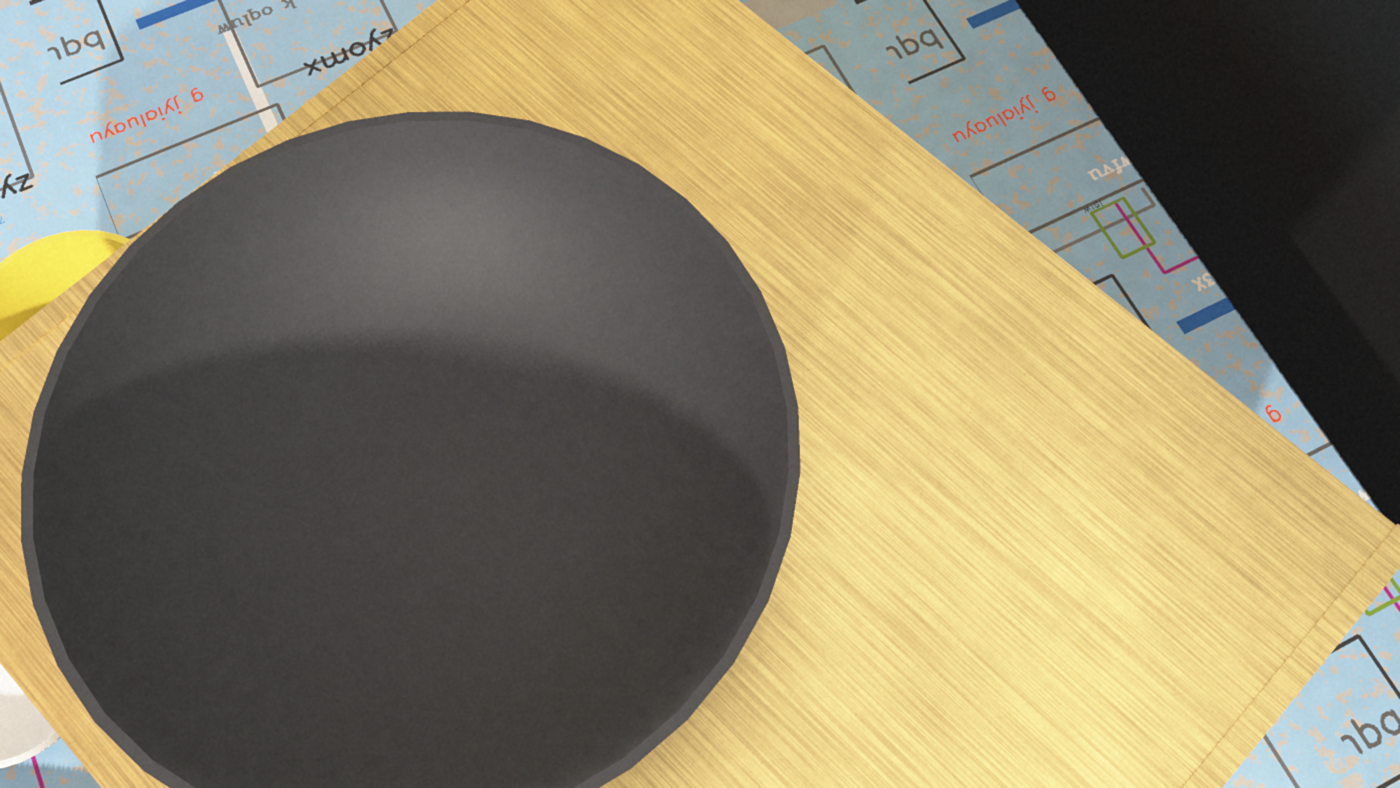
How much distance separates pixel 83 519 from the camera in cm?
34.6

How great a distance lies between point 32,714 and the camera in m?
0.599

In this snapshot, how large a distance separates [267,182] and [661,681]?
17.8 centimetres

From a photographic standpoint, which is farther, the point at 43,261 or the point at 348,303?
the point at 43,261

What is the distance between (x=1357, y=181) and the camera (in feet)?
2.263

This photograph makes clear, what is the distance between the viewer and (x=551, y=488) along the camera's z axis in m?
0.393

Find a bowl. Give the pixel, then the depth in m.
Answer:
(411, 466), 0.395 m

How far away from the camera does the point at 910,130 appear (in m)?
0.715

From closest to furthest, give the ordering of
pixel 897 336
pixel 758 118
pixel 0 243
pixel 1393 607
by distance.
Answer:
pixel 897 336 < pixel 758 118 < pixel 1393 607 < pixel 0 243

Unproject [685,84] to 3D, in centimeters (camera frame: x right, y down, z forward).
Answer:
(-0.5, -10.6, 44.9)

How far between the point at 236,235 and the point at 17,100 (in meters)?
0.440

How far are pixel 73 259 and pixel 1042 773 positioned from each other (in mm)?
470

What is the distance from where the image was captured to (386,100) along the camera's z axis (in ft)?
1.467

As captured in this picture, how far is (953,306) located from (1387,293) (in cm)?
40.8

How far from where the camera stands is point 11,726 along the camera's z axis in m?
0.597

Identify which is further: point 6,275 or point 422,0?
point 422,0

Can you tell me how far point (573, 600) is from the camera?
37.9cm

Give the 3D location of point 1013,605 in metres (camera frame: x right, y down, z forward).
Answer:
(0.091, 0.062, 0.384)
